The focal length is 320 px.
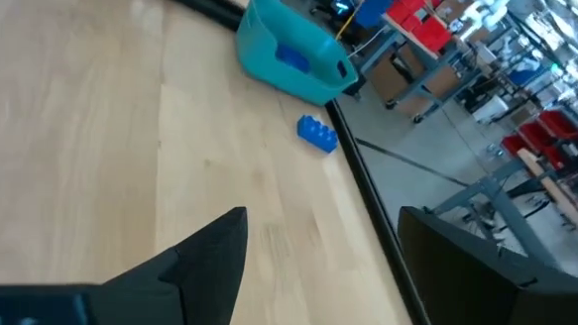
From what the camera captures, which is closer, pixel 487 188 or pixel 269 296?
pixel 269 296

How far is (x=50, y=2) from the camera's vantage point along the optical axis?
0.331 m

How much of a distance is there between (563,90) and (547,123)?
1.410 ft

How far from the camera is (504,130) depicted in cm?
427.3

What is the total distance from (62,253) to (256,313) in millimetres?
146

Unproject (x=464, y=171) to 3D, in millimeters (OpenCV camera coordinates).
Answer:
(2191, 118, 3966)

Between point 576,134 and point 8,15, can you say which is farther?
point 576,134

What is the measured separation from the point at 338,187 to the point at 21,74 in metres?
0.360

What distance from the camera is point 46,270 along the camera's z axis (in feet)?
0.641

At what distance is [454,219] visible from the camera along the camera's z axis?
9.064ft

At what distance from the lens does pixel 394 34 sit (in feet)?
9.940

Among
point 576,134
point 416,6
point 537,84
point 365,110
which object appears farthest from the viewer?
point 537,84

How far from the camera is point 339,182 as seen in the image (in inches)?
18.05

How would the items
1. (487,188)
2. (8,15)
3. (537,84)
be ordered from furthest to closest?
(537,84) → (487,188) → (8,15)

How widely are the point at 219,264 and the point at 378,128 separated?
10.409 ft

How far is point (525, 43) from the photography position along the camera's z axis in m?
4.083

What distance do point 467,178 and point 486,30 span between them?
1.717 m

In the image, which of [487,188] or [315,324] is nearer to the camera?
[315,324]

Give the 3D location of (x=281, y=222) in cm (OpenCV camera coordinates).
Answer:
(-0.8, 6.4, 34.0)

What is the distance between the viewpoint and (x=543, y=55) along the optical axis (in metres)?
4.000

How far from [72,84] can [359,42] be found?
142.02 inches

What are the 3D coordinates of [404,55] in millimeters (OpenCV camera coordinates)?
(1281, -1186, 3559)

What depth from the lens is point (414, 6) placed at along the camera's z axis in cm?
256.0
